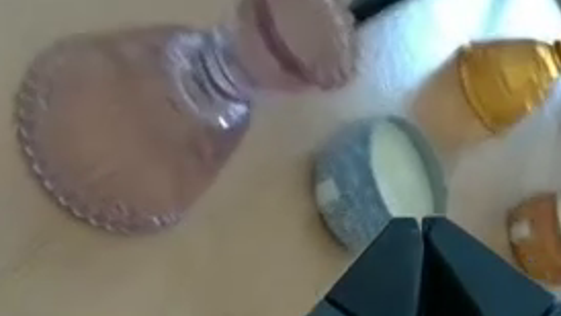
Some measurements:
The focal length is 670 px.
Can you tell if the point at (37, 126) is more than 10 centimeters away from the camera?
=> yes
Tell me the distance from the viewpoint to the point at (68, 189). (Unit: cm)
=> ~20.9 centimeters
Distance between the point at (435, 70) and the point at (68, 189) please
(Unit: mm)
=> ~264 millimeters
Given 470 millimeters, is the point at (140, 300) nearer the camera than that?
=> yes
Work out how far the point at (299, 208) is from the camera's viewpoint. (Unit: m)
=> ~0.283 meters
